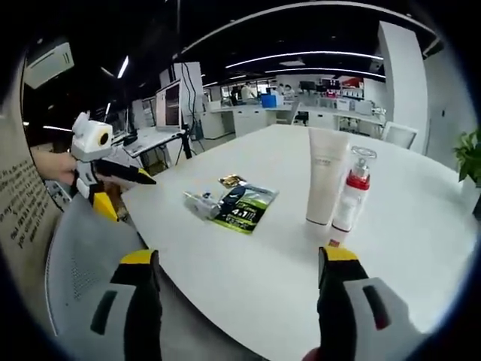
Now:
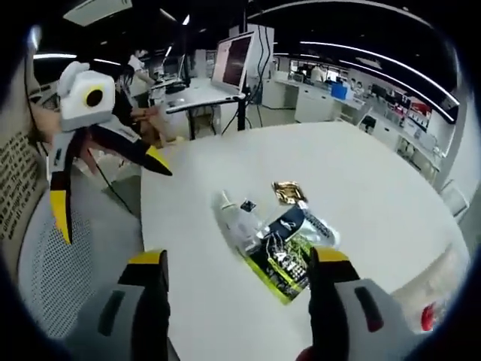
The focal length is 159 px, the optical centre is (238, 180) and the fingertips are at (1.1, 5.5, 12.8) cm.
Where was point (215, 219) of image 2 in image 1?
[186, 208]
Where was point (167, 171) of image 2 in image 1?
[153, 181]
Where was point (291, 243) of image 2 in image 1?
[240, 203]
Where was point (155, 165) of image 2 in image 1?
[145, 179]
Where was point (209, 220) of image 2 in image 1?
[181, 210]
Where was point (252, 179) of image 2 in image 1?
[205, 181]
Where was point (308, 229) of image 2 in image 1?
[250, 193]
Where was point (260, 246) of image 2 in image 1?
[219, 209]
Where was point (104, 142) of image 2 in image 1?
[106, 172]
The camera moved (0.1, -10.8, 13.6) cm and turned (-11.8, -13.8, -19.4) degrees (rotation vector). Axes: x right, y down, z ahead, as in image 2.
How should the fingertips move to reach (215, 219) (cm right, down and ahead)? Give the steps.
In image 1: (186, 208)
Lens distortion: small
With the camera's turn undone = (186, 208) rotated by (11.8, 13.8, 19.4) degrees = (225, 163)
Shift in y = 163 - 219 = -56 px
Pixels from centre = 163 - 180 = -17 px
Depth = (focal length * move down - pixels from centre * move ahead) / shift = (159 * (-10.8) - (-17) * 13.6) / (-56) = (-1717.2 - (-231.2)) / (-56) = -1486 / (-56) = 26.5 cm
Right of the camera: about -4.0 cm
Down from the camera: about 6.9 cm
Offset = (right, down, depth) - fingertips = (-4.0, 6.9, 26.5) - (1.1, 5.5, 12.8) = (-5.1, 1.4, 13.7) cm
Is that point where the fingertips would close? no
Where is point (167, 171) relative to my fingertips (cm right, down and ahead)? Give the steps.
In image 1: (153, 181)
Lens distortion: too large to triangulate
Depth by eye: about 20.1 cm
Right of the camera: about -9.6 cm
Down from the camera: about -1.1 cm
Offset = (right, down, depth) - fingertips = (-9.6, -1.1, 20.1) - (1.1, 5.5, 12.8) = (-10.7, -6.6, 7.3) cm
Is that point where the fingertips would close? no
